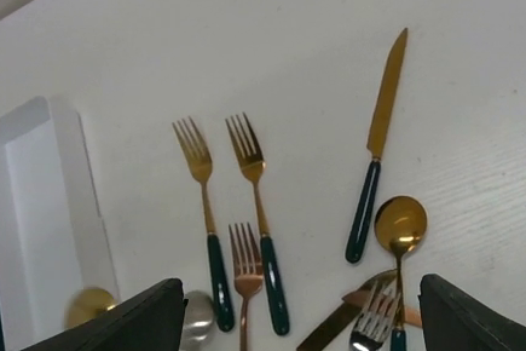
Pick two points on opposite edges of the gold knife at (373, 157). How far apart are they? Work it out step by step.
Actual size ≈ 19.1 cm
Opposite edges: (352, 263), (398, 36)
Apparent size = √((398 - 352)² + (263 - 36)²) = 232 px
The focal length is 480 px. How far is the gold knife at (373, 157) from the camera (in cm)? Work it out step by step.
Depth = focal length · actual size / apparent size = 480 · 19.1 / 232 = 39.5 cm
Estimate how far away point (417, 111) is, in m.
0.380
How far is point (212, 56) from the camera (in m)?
0.449
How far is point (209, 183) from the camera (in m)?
0.429
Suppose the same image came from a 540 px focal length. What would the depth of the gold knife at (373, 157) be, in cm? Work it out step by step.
Depth = focal length · actual size / apparent size = 540 · 19.1 / 232 = 44.5 cm
